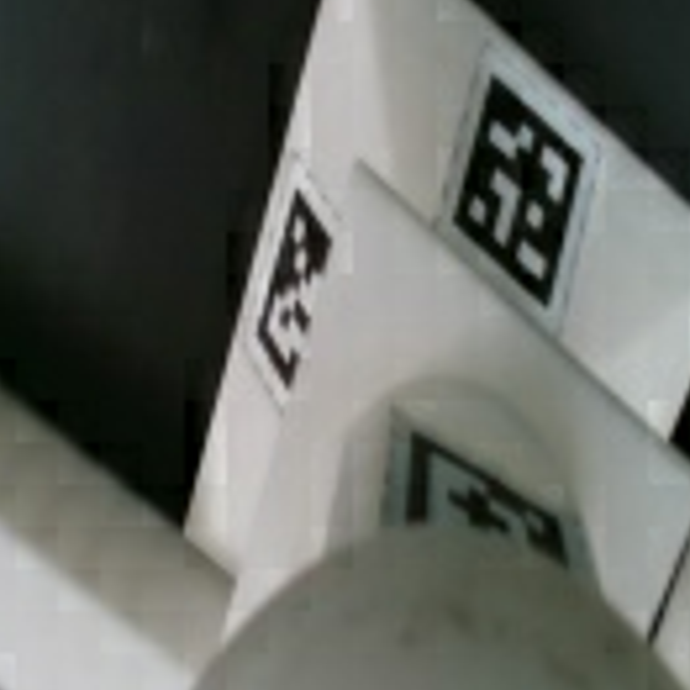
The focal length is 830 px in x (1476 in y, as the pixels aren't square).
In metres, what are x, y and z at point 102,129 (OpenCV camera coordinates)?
(-0.053, -0.027, 0.187)

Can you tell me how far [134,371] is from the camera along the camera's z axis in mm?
195

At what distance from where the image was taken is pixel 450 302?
12.1 centimetres

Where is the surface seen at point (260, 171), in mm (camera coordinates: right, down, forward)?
(-18, -21, 185)

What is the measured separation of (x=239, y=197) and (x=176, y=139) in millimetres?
15

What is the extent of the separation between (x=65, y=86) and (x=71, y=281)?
2.5cm

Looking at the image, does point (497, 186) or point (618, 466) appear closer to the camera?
point (618, 466)

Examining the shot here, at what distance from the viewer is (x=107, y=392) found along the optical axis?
19.7 centimetres

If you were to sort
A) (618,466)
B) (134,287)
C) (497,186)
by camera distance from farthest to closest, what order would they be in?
(134,287)
(497,186)
(618,466)

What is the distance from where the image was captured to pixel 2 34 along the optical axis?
0.187 metres

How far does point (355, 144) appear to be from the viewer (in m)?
0.172

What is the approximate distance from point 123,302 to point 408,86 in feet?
0.237

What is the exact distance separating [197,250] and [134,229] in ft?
0.048

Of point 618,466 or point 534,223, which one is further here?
point 534,223

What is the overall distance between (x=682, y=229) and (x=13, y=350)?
0.489 ft

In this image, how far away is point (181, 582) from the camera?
0.189 metres

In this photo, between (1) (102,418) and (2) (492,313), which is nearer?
(2) (492,313)

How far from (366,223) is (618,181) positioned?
0.222 feet

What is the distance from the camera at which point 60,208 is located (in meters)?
0.191

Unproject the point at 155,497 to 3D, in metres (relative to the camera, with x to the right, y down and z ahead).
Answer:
(-0.046, 0.021, 0.200)

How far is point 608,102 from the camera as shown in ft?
0.570

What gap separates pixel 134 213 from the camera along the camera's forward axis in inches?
7.45

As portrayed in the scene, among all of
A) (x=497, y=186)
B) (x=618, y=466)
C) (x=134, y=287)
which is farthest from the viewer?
(x=134, y=287)
